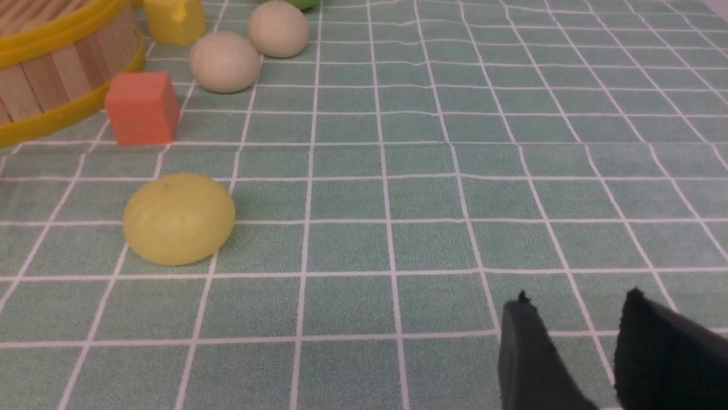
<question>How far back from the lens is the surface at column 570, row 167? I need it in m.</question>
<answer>It's 0.34m away.</answer>
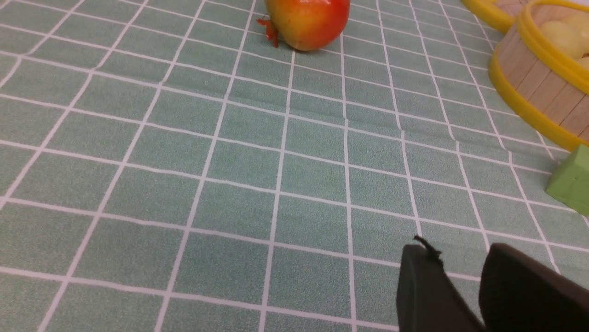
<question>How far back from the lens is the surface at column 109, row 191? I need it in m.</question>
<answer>It's 0.24m away.</answer>
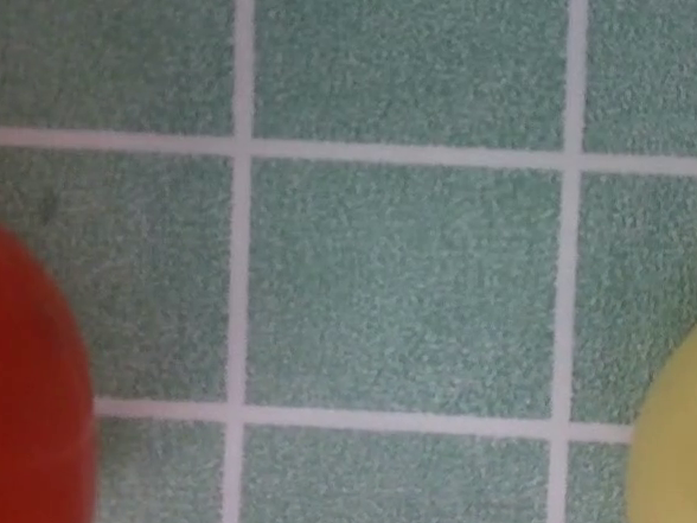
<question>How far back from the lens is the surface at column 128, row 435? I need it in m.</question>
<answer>It's 0.16m away.</answer>
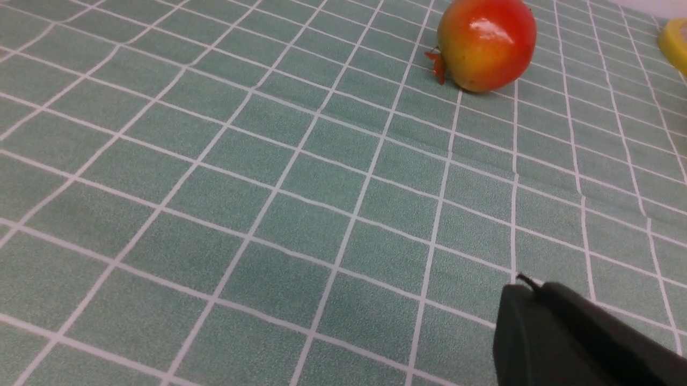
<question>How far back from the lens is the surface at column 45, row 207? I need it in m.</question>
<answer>It's 0.23m away.</answer>
